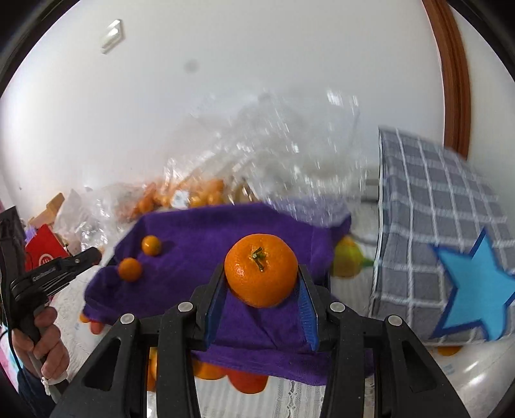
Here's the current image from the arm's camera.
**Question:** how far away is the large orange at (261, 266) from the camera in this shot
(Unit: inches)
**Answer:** ~4.1 inches

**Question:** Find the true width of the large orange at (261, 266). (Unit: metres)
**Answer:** ~0.042 metres

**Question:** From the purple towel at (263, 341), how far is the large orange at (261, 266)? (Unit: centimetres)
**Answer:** ~10.1 centimetres

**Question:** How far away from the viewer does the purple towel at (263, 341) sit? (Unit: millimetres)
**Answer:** ~156 millimetres

